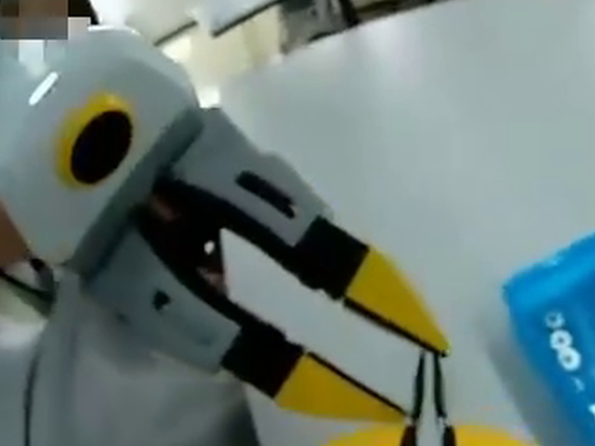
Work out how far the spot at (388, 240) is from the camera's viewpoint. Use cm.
About 37.0 centimeters from the camera.
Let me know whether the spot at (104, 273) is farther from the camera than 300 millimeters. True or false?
False.
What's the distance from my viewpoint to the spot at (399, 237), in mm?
The camera is 368 millimeters from the spot at (399, 237).
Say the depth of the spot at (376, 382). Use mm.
The camera is 292 millimeters from the spot at (376, 382).
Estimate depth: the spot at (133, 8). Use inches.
The depth is 132.9 inches.
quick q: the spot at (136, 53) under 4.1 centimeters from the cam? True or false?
False.
